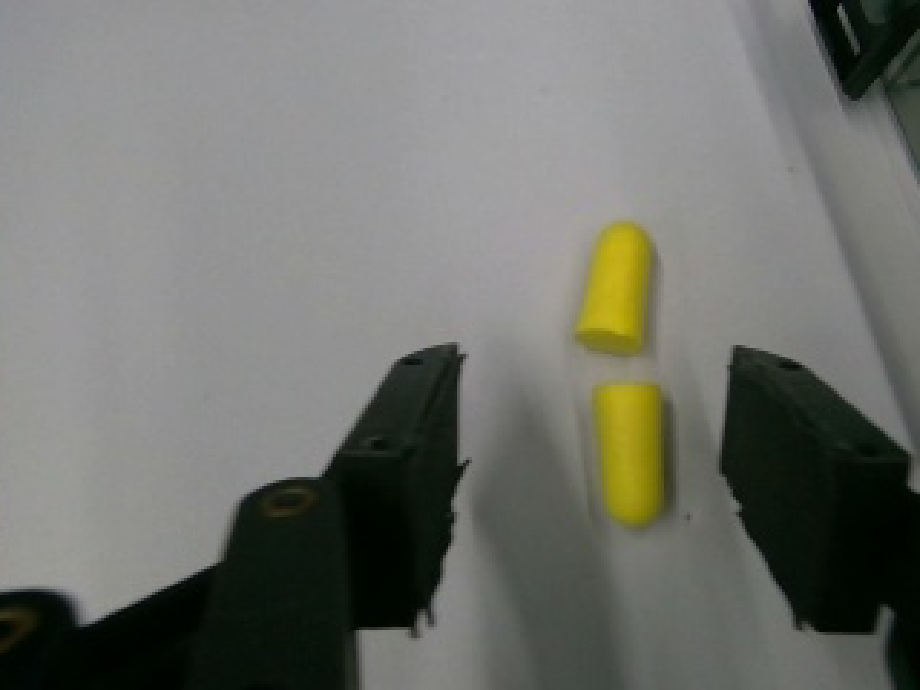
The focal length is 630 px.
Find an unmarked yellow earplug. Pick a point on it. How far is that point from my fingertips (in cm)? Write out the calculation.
Where the fingertips would meet: pixel (580, 381), depth ≈ 11.2 cm
Unmarked yellow earplug: pixel (631, 455), depth ≈ 10.7 cm
Ahead = object depth − fingertip depth = 10.7 − 11.2 = -0.5 cm
Right of the fingertips ≈ 0.8 cm
Down from the fingertips ≈ 1.2 cm
Straight-line distance = √(ahead² + right² + down²) = √((-0.5)² + 0.8² + 1.2²) = 1.5 cm
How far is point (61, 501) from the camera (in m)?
0.124
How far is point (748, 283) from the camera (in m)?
0.124
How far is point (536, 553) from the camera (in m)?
0.115
